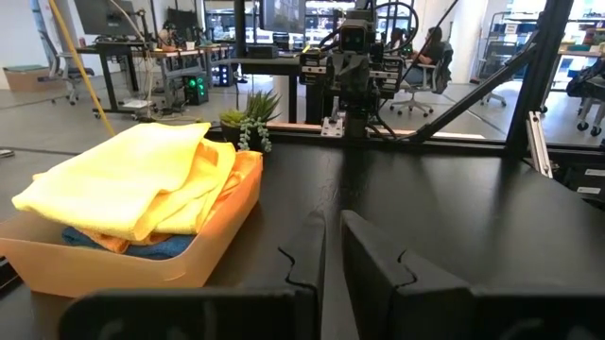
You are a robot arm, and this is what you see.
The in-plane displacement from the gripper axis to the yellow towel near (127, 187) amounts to 20.0cm left and 7.0cm down.
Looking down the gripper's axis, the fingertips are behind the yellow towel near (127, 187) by 20.2cm.
